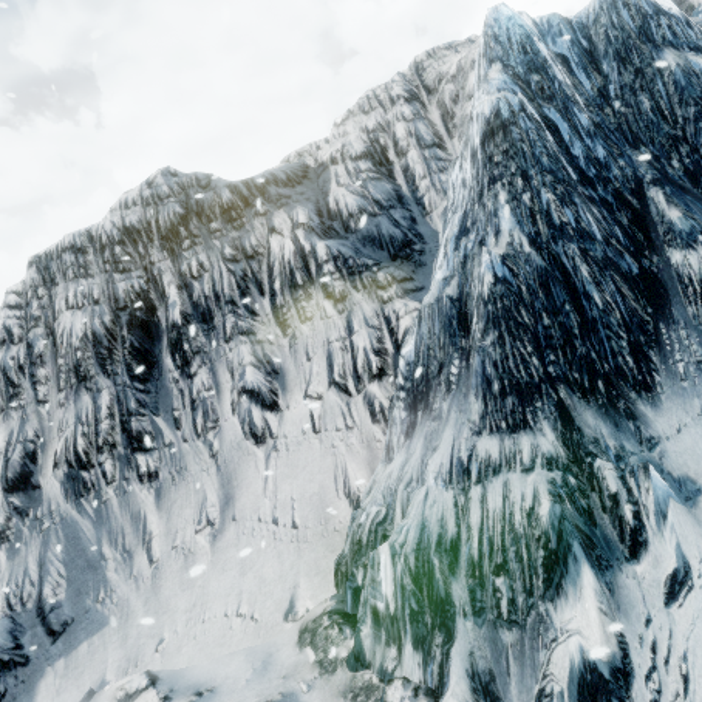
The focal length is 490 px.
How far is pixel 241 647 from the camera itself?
4.60 metres

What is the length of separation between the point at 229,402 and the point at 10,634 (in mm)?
3554

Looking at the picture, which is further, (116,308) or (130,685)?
(116,308)

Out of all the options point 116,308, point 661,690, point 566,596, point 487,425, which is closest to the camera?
point 661,690

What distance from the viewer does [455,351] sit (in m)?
4.92

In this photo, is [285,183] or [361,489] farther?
[285,183]

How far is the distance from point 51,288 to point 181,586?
5.25 m

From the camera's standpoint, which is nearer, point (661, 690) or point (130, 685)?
point (661, 690)

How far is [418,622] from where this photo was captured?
3.36 m

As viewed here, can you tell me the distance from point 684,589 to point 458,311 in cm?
296

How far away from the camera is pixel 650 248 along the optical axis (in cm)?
476

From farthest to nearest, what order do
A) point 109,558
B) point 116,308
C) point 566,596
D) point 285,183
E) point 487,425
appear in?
point 285,183 → point 116,308 → point 109,558 → point 487,425 → point 566,596

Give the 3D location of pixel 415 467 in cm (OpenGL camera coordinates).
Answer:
(60, -111, -466)

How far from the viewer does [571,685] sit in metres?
2.82

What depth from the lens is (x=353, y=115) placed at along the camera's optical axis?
10.3 m

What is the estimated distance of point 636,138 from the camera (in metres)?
5.59

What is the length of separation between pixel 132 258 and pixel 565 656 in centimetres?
766

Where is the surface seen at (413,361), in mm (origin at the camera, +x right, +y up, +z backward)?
(680, -119, -5512)

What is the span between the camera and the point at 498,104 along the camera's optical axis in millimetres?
5654

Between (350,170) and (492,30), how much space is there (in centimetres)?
325

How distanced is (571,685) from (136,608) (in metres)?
4.53

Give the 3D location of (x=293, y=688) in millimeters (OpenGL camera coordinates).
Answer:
(-465, -2671, -3776)

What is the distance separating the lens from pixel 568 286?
4.58 meters
